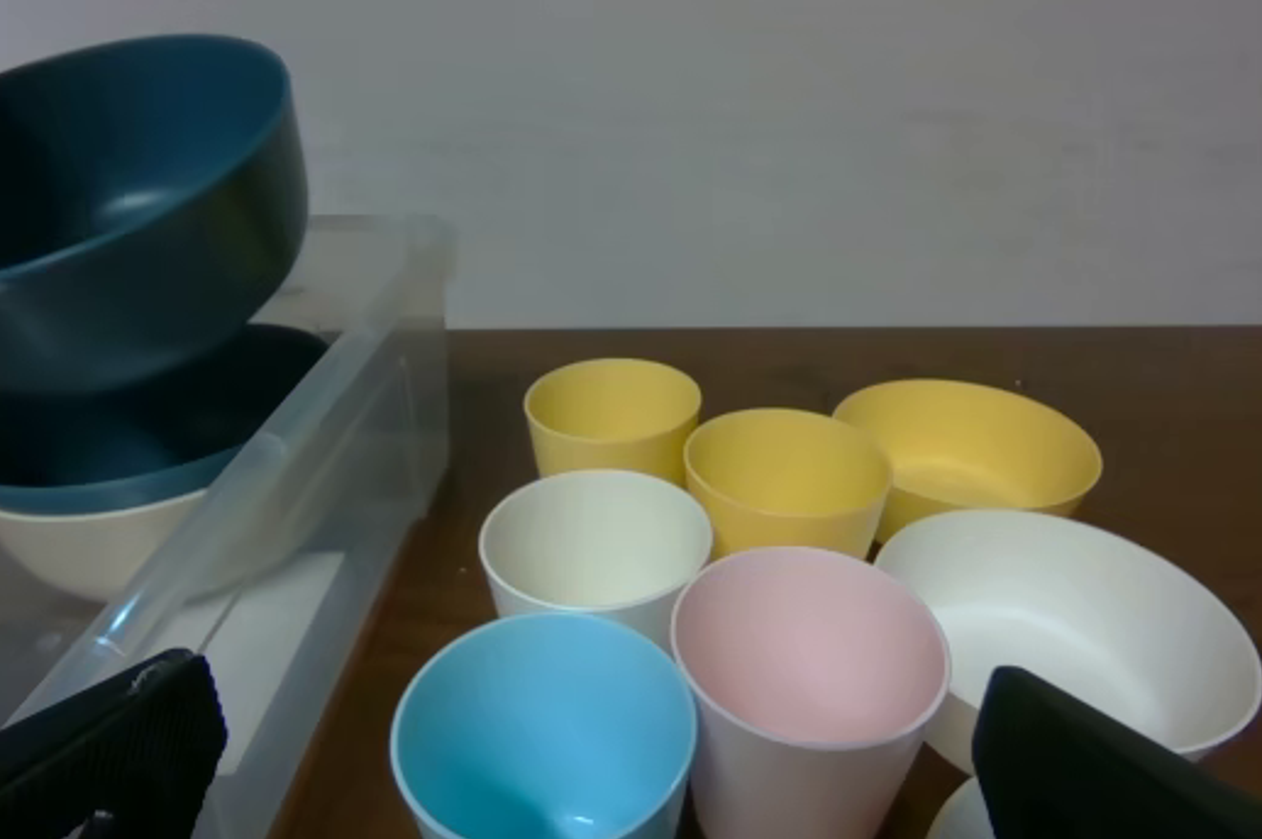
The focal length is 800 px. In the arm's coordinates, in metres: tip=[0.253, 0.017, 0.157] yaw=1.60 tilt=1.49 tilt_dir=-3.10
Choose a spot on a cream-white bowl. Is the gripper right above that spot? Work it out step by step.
Cream-white bowl: pixel (45, 542)
Spot straight below the gripper: below the picture
Error right in the picture ≈ -0.223 m
Error up in the picture ≈ 0.182 m
Picture right, in the arm's axes = (cos(yaw), sin(yaw)) = (cos(1.60), sin(1.60)) = (-0.029, 1.000)
Picture up, in the arm's axes = (-sin(yaw), cos(yaw)) = (-1.000, -0.029)
Move = error right × picture right + error up × picture up = -0.223 × (-0.029, 1.000) + 0.182 × (-1.000, -0.029) = (-0.176, -0.228) m
Goal = tip + move = (0.253, 0.017) + (-0.176, -0.228) = (0.077, -0.211) m
Length of the move = √((-0.176)² + (-0.228)²) = 0.288 m
Lined up (within 0.02 m)? 0.288 ≥ 0.02, so no
